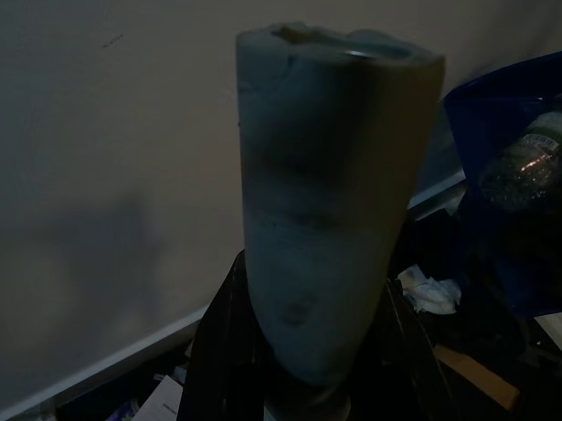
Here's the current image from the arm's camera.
point [265, 258] distance from lens (mm):
61
closer to viewer point [39, 164] vs the pale grey foam-like broom grip seen at [327, 210]:
pale grey foam-like broom grip seen at [327, 210]
how much farther point [174, 25] is than point [437, 376] (mm):
226
point [143, 330]/point [404, 350] closer to camera:
point [404, 350]
